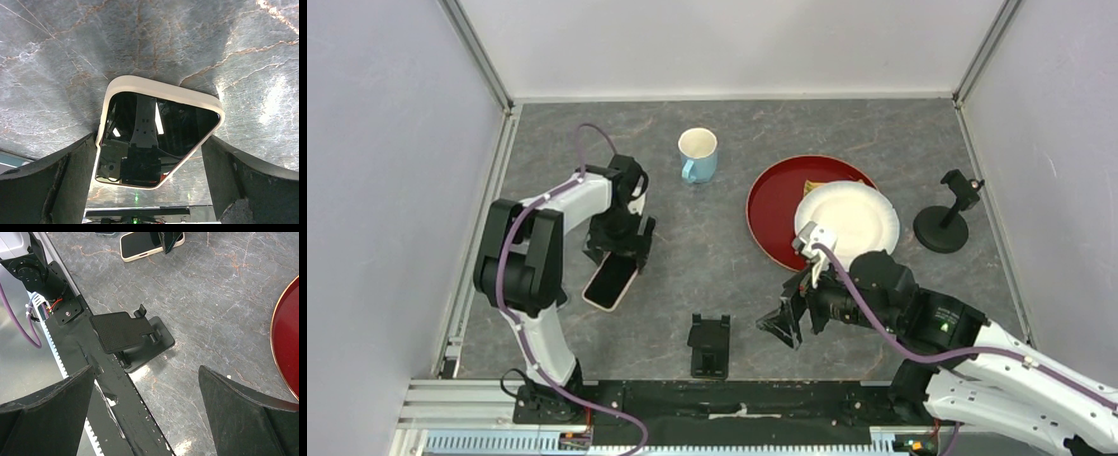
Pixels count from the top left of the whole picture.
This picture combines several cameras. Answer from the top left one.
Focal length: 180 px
Which way, and how far, should the hand shift sideways to be centered on the phone at (156, 135)? Tell me briefly. Answer: I'd say 0.2 in right.
